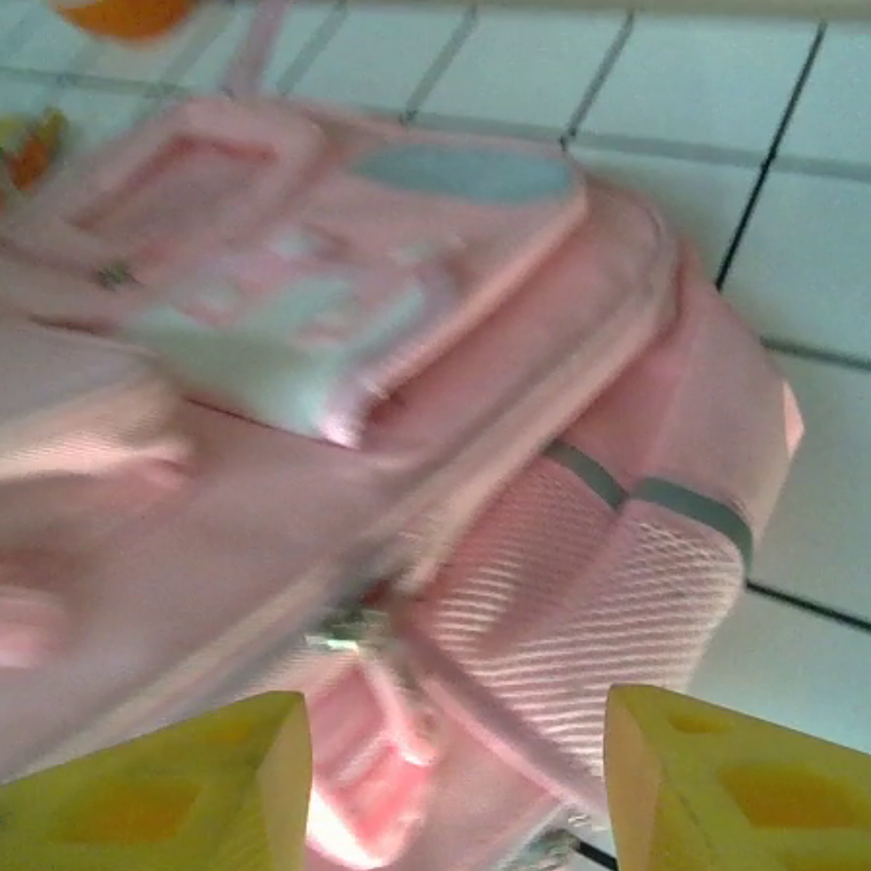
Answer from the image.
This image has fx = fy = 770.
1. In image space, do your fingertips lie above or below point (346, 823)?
above
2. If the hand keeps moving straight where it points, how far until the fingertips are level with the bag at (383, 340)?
around 12.4 cm
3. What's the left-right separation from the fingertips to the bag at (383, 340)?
left 1.6 cm
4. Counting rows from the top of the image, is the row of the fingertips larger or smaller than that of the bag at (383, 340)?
larger
